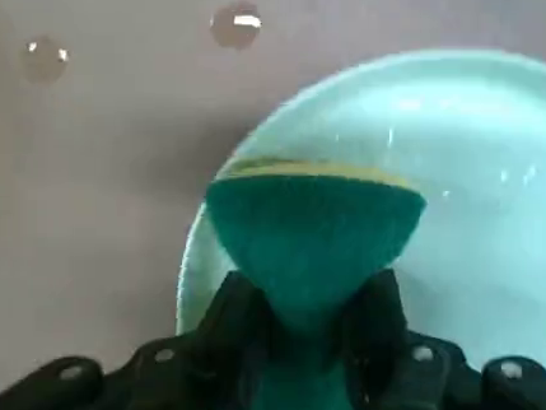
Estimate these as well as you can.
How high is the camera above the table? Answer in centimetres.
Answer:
approx. 18 centimetres
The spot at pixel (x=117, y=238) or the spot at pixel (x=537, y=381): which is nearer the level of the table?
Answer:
the spot at pixel (x=117, y=238)
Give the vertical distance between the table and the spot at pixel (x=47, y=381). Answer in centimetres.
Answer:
approx. 9 centimetres
